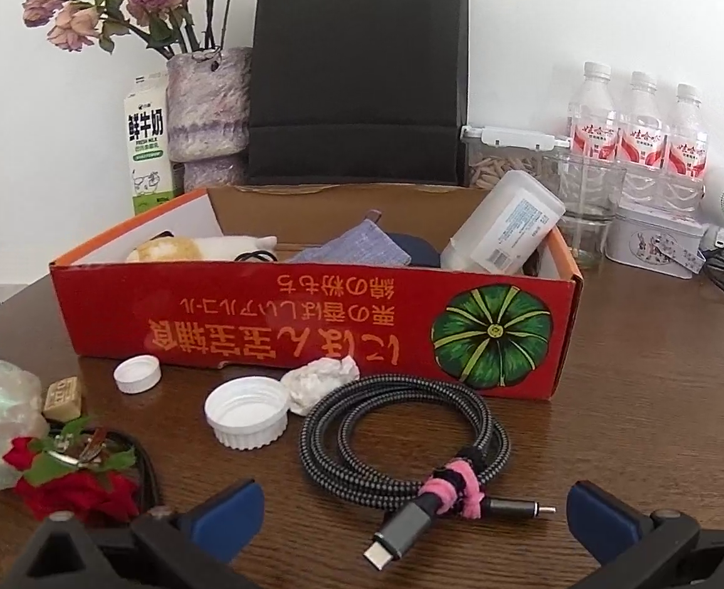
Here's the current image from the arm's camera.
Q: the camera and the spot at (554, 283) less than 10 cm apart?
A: No.
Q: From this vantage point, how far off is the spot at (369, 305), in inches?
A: 9.0 in.
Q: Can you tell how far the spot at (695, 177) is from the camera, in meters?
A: It's 0.455 m away.
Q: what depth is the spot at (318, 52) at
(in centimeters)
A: Roughly 49.3 cm from the viewpoint.
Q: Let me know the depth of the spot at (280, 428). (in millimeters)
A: Close to 212 mm.
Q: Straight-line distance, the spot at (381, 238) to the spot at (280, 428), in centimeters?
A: My estimate is 14.6 cm.
